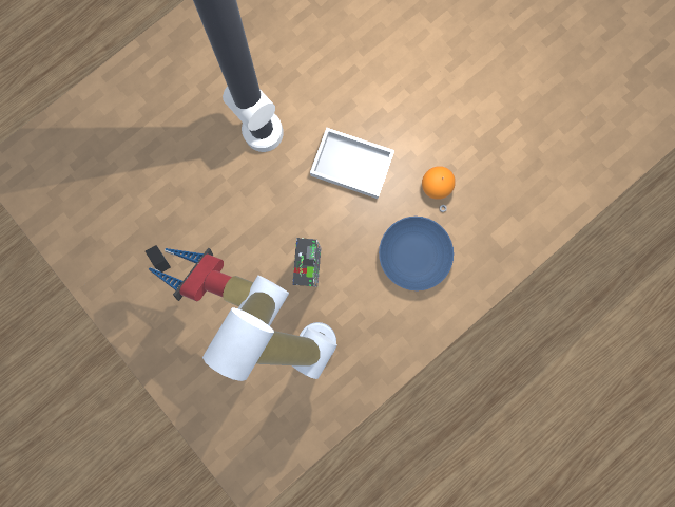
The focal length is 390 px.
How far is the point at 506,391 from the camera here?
157.7 cm

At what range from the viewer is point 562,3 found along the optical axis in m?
1.005

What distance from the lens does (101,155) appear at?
0.978m

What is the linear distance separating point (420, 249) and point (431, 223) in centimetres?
6.9

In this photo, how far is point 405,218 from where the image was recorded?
924mm

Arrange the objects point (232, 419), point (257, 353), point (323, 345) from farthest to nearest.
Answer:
point (232, 419) → point (323, 345) → point (257, 353)

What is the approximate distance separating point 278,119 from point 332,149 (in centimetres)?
14.7

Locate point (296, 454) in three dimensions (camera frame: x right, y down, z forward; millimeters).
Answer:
(-94, 467, 912)

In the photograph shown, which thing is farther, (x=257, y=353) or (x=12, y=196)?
(x=12, y=196)

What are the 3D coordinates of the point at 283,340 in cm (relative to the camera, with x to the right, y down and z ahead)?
(-8.4, 13.4, 60.5)

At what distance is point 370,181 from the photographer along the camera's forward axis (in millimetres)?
965

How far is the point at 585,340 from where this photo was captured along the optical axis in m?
1.592

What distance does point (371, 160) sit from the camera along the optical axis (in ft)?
3.180

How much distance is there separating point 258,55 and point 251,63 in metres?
0.367

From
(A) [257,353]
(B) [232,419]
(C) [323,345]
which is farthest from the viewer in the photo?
(B) [232,419]

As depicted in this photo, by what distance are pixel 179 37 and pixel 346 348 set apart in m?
0.888

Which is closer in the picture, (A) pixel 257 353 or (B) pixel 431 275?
(A) pixel 257 353

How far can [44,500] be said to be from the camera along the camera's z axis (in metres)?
1.551

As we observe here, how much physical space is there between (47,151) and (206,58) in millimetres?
458

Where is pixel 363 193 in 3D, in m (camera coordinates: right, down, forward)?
(0.063, -0.146, 0.963)

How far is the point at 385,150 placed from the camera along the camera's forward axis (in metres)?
0.946

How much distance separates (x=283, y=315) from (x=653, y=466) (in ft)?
5.435

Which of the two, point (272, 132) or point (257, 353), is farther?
point (272, 132)
